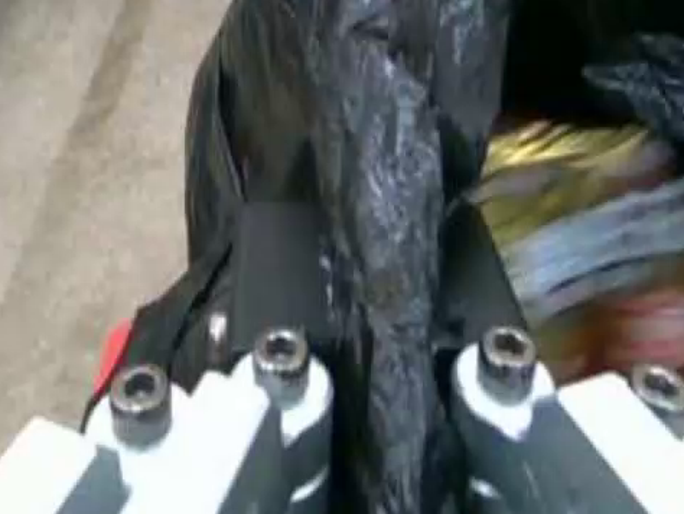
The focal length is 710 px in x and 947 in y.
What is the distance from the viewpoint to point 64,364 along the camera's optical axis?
0.55 m

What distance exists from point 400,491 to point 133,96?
2.384ft

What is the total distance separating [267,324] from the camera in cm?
10.0

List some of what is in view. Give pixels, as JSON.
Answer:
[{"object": "wrapper", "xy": [602, 236]}]

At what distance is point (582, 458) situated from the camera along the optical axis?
0.260 ft

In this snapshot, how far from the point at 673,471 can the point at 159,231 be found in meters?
0.60

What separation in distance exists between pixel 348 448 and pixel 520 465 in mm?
22

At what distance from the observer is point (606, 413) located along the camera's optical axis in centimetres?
8.2

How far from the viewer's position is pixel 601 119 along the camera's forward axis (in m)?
0.20

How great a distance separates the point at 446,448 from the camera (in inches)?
3.60

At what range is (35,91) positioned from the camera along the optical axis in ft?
2.49

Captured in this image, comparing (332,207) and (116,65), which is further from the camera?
(116,65)

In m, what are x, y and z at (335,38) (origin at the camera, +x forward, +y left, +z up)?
(0.102, 0.001, 0.024)

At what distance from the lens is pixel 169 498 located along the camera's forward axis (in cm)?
7.3

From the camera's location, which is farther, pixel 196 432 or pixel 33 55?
pixel 33 55

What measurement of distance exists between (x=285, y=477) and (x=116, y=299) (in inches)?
20.91

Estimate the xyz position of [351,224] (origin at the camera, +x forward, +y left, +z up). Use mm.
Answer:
(98, -1, 3)

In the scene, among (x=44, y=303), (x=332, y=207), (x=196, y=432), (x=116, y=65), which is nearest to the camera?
(x=196, y=432)
